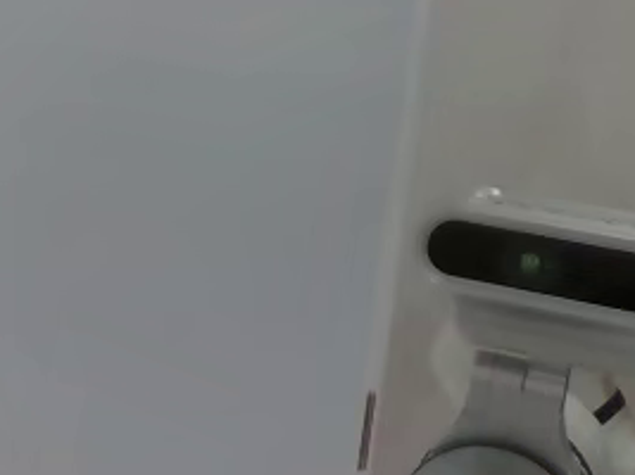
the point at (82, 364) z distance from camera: 78.8 centimetres
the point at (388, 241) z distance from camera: 77.8 centimetres
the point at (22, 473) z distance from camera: 79.3 centimetres
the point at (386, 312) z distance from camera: 78.6 centimetres
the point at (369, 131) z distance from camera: 77.4 centimetres
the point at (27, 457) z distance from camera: 79.2 centimetres
